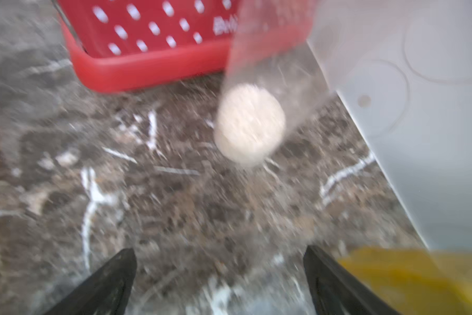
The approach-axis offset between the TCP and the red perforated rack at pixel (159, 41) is 4.0 inches.
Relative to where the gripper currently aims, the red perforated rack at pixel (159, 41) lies 2.0 inches left and 4.0 inches up.
